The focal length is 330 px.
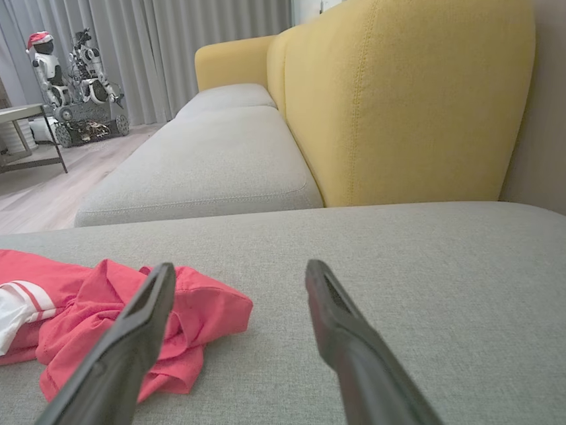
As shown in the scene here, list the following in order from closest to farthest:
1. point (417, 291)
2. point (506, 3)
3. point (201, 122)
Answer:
point (417, 291) → point (506, 3) → point (201, 122)

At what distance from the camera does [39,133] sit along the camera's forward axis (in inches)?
122.23

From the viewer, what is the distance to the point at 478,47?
1.808 feet

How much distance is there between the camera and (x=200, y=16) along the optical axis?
3.38 metres

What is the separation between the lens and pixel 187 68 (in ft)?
11.66

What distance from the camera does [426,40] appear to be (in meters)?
0.54

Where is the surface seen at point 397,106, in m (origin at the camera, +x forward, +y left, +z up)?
(0.579, -0.183, 0.170)

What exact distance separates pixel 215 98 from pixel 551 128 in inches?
73.57

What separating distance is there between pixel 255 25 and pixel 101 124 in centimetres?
185.7

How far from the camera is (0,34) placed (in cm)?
315.5

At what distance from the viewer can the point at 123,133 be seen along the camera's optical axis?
3.21 metres

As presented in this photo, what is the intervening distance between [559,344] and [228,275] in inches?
11.17

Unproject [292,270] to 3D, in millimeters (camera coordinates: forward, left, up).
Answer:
(349, -10, -62)

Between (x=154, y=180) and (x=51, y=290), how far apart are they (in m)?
0.49

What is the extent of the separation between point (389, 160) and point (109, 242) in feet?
1.60

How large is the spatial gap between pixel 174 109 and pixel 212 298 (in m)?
3.85

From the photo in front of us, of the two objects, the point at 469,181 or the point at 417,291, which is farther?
the point at 469,181

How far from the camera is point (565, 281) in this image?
1.099 feet

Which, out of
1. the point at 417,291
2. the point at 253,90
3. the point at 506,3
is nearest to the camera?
the point at 417,291

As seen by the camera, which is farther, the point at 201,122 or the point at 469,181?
the point at 201,122

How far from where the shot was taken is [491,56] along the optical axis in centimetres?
55.7

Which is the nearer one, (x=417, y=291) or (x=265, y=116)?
(x=417, y=291)

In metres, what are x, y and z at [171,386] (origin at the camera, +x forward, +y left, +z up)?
(0.223, 0.083, -0.130)
